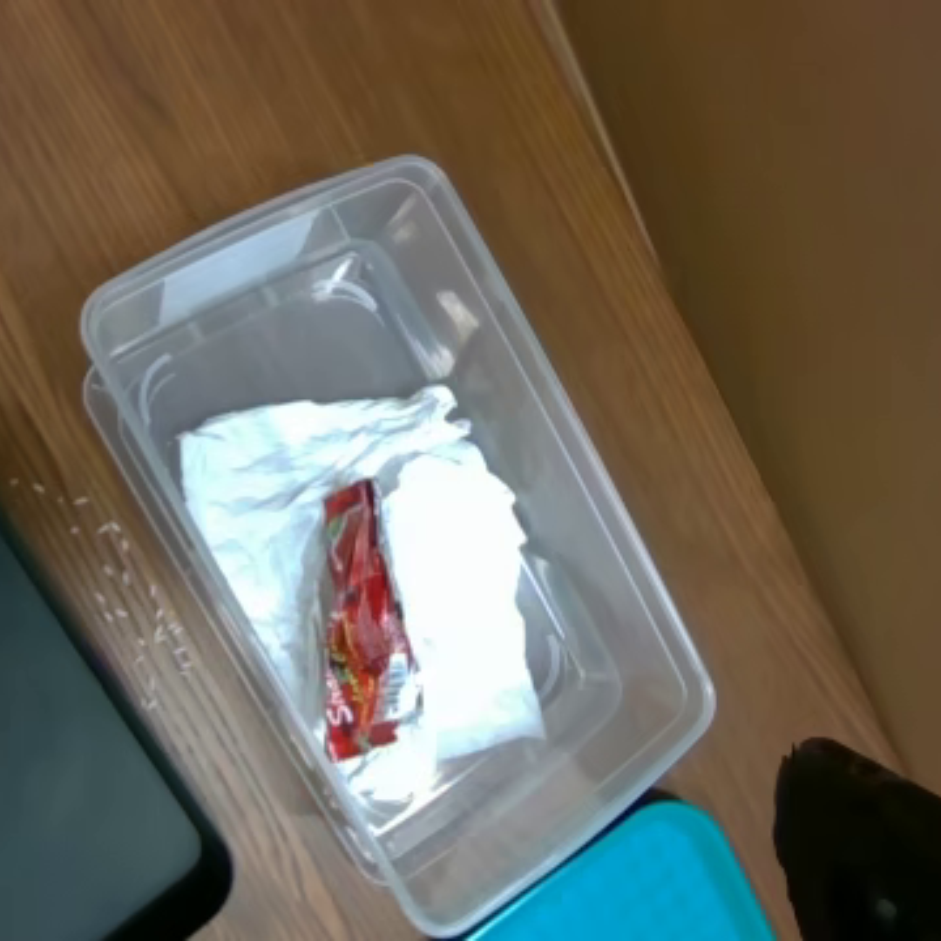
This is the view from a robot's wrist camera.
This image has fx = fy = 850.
Given the gripper's current pointing direction, how far ahead of the fingertips is the red wrapper?
(a) 26.1 cm
(b) 51.7 cm
=> a
